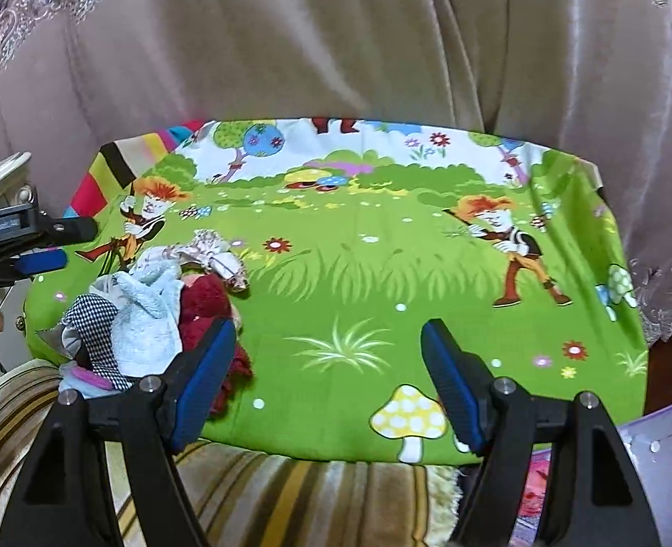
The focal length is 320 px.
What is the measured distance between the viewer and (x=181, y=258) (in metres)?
0.365

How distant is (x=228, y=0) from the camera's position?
39.8 centimetres

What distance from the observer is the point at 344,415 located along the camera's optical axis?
0.253 metres

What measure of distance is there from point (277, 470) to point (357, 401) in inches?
3.86

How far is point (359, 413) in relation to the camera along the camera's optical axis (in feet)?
0.834

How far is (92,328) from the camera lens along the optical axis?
0.755ft

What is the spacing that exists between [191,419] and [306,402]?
0.666 ft

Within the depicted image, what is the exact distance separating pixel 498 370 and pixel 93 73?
872 millimetres

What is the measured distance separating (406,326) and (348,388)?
3.62 inches

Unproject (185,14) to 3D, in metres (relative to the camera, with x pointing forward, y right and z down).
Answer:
(0.416, -0.305, -0.510)

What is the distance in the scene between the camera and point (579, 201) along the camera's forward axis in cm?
36.9

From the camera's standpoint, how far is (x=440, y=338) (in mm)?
105

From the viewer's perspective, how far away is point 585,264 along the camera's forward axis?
0.343 metres

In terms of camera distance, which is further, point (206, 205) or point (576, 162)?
point (206, 205)

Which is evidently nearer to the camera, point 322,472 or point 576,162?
point 322,472

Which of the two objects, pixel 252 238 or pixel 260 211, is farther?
pixel 260 211

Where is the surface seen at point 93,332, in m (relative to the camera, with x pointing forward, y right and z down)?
(0.230, -0.227, 0.064)

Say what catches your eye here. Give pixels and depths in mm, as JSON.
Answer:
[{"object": "green cartoon-print sheet", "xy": [376, 287], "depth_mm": 362}, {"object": "striped cushion", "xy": [283, 496], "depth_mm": 160}]
